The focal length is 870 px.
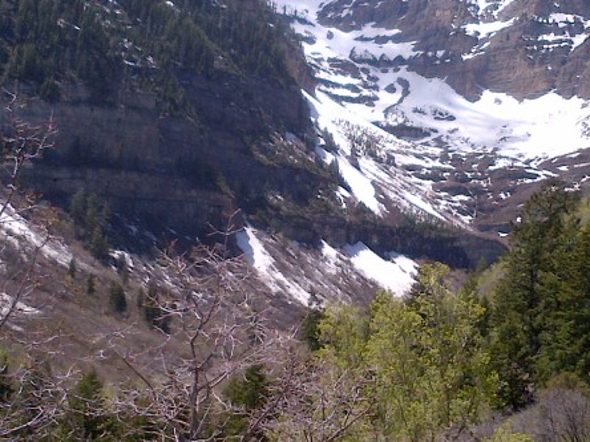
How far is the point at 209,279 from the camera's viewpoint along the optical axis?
5.64 metres

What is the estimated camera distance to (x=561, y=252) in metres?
38.8

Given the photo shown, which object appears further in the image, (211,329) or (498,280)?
(498,280)

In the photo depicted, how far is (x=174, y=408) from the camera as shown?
16.9ft

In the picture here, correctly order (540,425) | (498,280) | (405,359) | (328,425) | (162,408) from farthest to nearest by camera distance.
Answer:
(498,280), (540,425), (405,359), (328,425), (162,408)

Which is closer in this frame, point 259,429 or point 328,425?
point 259,429

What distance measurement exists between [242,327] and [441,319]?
35.9 ft

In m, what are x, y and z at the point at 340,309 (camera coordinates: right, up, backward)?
(0.91, -1.74, -17.14)

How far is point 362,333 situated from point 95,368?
1134cm

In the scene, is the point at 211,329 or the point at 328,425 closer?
the point at 211,329

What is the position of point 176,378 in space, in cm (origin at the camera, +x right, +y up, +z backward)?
(-72, -95, -535)

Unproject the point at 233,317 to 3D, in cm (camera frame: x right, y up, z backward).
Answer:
(-40, -63, -576)

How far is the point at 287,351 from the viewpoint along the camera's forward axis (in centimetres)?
589

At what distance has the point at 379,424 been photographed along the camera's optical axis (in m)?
12.3

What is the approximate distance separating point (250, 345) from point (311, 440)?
132 cm

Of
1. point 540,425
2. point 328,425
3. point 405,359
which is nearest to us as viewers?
point 328,425

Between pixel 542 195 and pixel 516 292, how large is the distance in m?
7.44

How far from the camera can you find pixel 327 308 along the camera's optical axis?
17.2 m

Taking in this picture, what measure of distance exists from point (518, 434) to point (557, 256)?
19985 millimetres

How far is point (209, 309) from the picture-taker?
547cm

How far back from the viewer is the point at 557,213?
149ft

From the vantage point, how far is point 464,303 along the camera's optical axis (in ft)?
54.3

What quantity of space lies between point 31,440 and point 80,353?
182 cm
